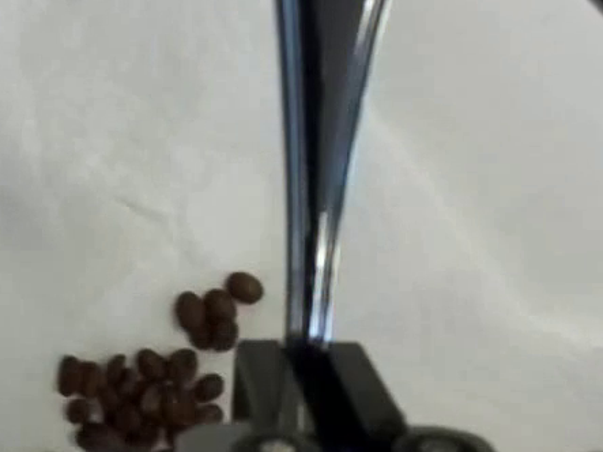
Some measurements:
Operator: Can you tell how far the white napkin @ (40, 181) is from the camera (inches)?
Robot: Approximately 11.0 inches.
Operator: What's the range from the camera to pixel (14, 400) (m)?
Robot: Estimated at 0.282 meters.
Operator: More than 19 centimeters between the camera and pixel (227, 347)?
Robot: Yes.
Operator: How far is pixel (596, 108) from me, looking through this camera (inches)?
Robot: That's 11.5 inches.
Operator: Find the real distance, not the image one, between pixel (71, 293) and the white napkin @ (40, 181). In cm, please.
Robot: I get 3.3 centimeters.
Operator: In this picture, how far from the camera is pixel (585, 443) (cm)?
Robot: Somewhere near 30.1 centimeters.
